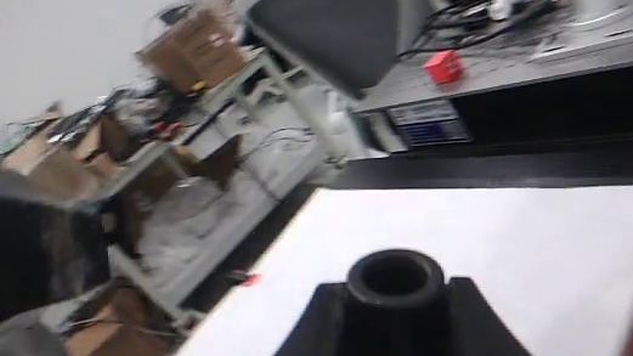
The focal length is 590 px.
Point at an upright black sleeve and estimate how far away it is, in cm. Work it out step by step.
Location: (391, 345)
Edge pixels: (350, 349), (447, 345)
Size in pixels = sqrt((447 - 350)^2 + (349 - 345)^2) = 97 px
True size ≈ 1.7 cm
Depth = focal length * true size / size in pixels = 590 * 1.7 / 97 = 10.3 cm
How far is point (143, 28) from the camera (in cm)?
395.7
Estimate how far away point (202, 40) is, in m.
2.53
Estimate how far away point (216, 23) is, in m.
2.58
